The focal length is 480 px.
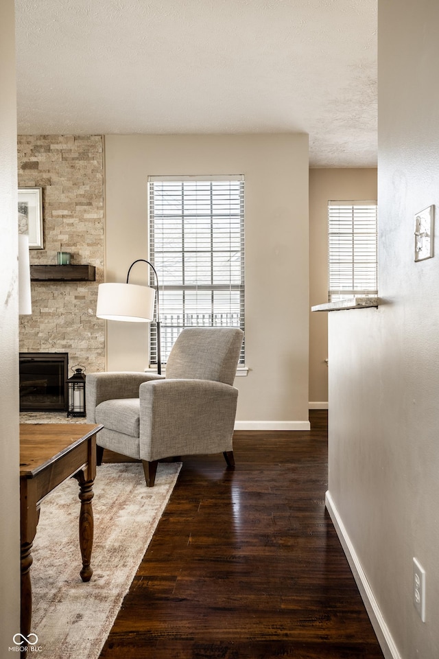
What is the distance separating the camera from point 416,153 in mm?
1238

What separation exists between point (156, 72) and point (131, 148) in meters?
1.26

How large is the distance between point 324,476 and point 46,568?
187 cm

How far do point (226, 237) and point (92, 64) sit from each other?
1911 mm

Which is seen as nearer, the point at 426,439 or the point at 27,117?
the point at 426,439

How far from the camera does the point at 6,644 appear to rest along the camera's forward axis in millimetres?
1080

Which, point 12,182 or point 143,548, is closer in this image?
point 12,182

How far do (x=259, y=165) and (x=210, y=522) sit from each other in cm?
343

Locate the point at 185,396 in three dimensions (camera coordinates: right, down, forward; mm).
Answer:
(-224, 441, 3152)

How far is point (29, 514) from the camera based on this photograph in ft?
4.35

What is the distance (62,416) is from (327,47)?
3.87 m

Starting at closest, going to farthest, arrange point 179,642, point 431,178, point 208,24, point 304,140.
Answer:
point 431,178
point 179,642
point 208,24
point 304,140

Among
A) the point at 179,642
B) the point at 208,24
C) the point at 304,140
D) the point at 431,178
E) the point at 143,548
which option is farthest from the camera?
the point at 304,140

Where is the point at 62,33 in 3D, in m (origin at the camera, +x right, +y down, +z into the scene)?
(-1.01, -1.89, 3.06)

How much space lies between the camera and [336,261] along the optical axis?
5832 millimetres

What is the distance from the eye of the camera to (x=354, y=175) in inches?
227

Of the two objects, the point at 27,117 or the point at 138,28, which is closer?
the point at 138,28

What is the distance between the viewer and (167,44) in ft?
10.4

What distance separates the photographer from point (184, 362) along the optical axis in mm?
3684

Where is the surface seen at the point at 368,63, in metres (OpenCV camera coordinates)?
(1.06, -1.88, 3.38)

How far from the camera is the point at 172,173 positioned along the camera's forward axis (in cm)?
471

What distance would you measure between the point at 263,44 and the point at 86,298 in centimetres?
275

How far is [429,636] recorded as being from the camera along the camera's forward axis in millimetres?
1090
